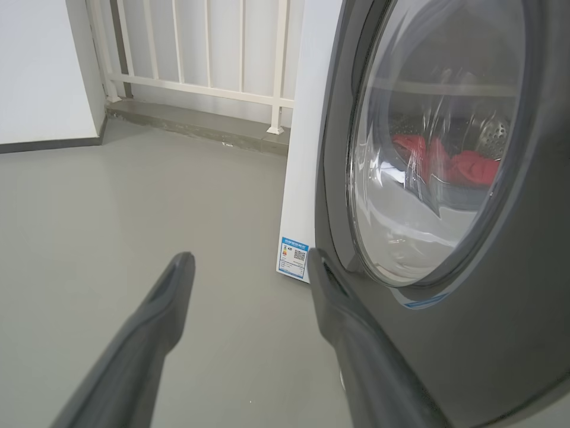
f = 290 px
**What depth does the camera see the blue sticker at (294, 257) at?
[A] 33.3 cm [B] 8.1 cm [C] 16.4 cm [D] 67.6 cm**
[D] 67.6 cm

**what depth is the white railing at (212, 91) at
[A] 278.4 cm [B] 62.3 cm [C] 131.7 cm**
[C] 131.7 cm

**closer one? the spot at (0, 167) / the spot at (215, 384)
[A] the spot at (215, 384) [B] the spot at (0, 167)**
[A] the spot at (215, 384)

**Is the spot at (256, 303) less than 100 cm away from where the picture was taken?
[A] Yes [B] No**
[A] Yes

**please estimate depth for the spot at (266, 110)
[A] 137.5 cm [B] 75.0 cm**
[A] 137.5 cm

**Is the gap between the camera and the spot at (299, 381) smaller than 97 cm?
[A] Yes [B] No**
[A] Yes

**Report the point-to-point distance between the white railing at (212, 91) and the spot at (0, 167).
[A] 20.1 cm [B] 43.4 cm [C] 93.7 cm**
[C] 93.7 cm

